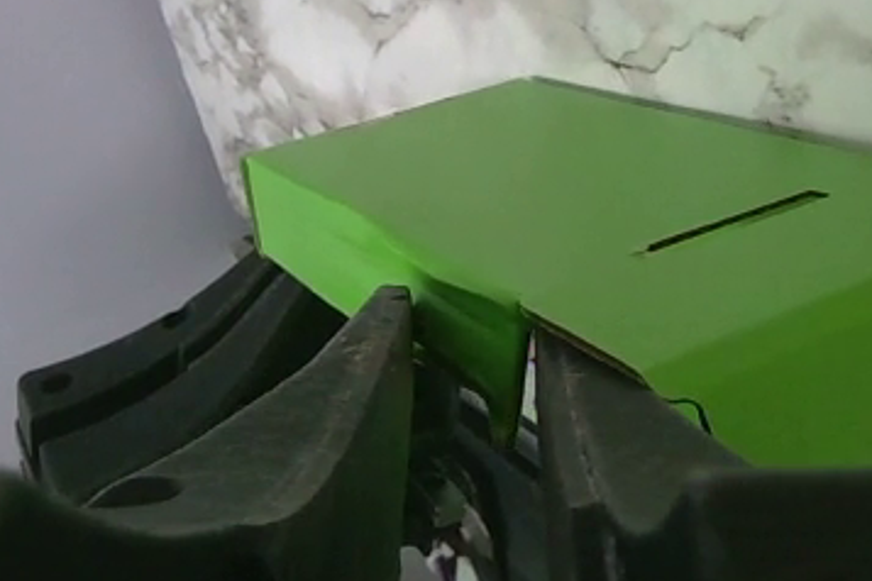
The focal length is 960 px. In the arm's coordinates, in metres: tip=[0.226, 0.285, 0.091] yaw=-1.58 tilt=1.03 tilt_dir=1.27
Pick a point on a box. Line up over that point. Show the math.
Box: pixel (704, 262)
Spot straight below the gripper: (762, 181)
Gap right in the picture ≈ 0.023 m, ignoring height (the point only appears left of the landing spot because of the viewpoint)
Gap up in the picture ≈ 0.015 m, ignoring height (the point only appears below the landing spot because of the viewpoint)
Picture right, in the arm's axes = (cos(yaw), sin(yaw)) = (cos(-1.58), sin(-1.58)) = (-0.009, -1.000)
Picture up, in the arm's axes = (-sin(yaw), cos(yaw)) = (1.000, -0.009)
Move = gap right × picture right + gap up × picture up = 0.023 × (-0.009, -1.000) + 0.015 × (1.000, -0.009) = (0.015, -0.023) m
Goal = tip + move = (0.226, 0.285) + (0.015, -0.023) = (0.241, 0.262) m
Distance to move = √(0.015² + (-0.023)²) = 0.027 m
Lined up before the move (within 0.02 m)? 0.027 ≥ 0.02, so no
